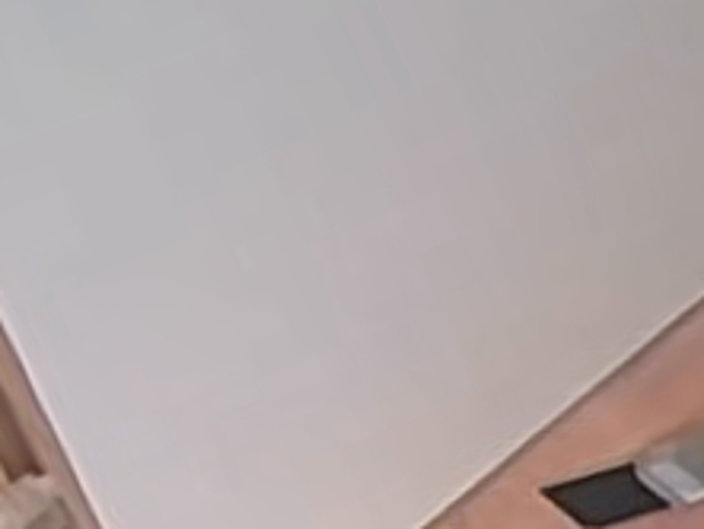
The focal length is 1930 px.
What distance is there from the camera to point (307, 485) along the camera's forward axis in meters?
0.727

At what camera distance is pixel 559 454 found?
75.2cm

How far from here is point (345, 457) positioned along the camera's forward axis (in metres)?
0.733

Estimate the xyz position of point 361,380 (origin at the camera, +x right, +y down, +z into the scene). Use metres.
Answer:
(0.004, 0.044, 0.735)

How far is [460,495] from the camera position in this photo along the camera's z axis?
748 mm

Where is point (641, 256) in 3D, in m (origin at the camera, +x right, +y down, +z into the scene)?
(0.114, -0.003, 0.752)

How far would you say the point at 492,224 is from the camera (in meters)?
0.740

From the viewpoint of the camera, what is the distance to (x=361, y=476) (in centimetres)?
73.6

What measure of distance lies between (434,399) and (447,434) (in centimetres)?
1.5

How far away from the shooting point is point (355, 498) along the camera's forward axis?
0.734 meters

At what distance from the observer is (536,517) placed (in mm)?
738

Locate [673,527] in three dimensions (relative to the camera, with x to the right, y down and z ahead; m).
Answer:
(0.122, 0.100, 0.732)

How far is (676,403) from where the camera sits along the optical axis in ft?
2.492
